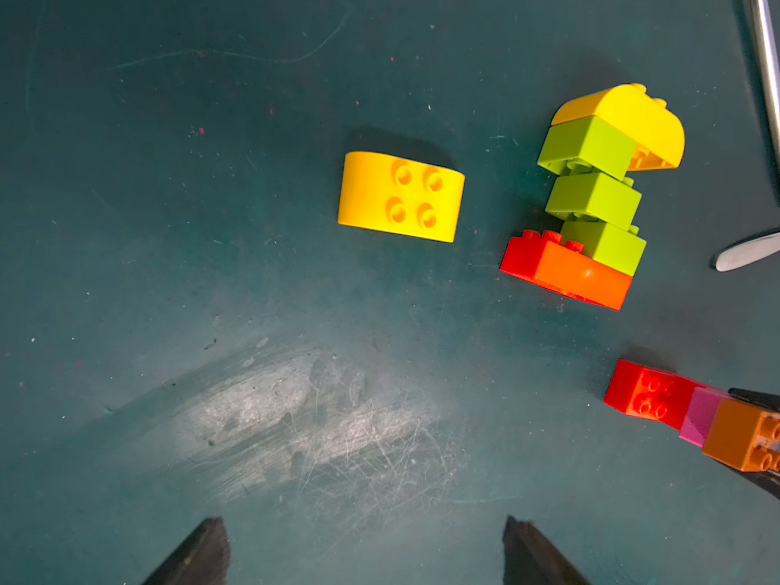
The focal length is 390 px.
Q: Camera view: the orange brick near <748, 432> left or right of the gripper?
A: That's right.
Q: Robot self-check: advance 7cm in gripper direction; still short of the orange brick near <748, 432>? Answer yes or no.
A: Yes
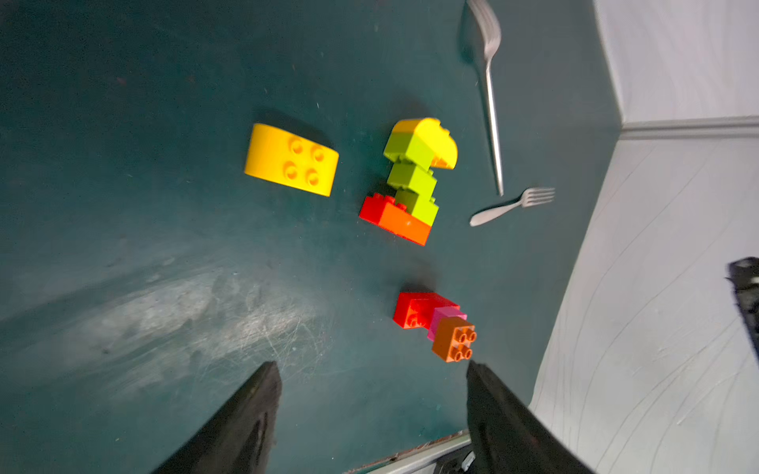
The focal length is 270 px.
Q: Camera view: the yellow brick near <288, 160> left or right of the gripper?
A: That's left.
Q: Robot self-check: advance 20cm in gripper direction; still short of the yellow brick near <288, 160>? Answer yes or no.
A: No
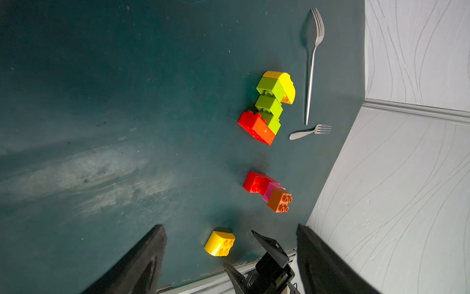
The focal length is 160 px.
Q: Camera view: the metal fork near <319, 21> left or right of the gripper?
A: That's right.
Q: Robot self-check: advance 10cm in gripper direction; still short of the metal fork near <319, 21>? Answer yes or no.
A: Yes
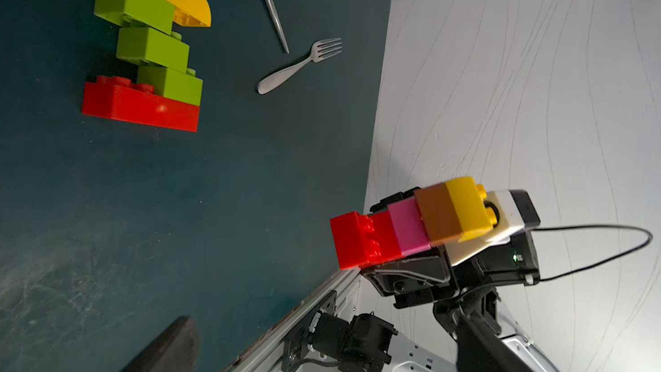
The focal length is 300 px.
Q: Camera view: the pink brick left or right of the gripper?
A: That's right.
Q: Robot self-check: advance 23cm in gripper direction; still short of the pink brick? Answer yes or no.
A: No
